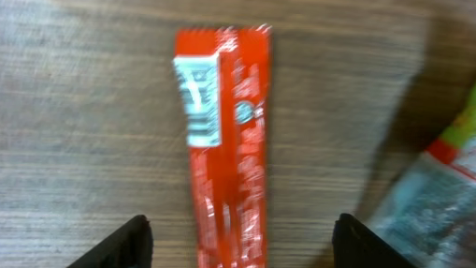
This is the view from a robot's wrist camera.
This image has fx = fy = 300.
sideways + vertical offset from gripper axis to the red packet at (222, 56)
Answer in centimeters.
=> The in-plane displacement from the gripper axis to the red packet at (222, 56) amounts to 0.7 cm left and 4.5 cm up.
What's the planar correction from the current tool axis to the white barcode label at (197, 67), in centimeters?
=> Move the gripper 1.6 cm left and 4.2 cm up.
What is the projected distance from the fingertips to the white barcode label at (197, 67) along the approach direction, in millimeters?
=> 37 mm from the fingertips.
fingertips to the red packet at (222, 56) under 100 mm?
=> Yes
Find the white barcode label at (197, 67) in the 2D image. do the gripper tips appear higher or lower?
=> The gripper tips are lower in the 2D image.
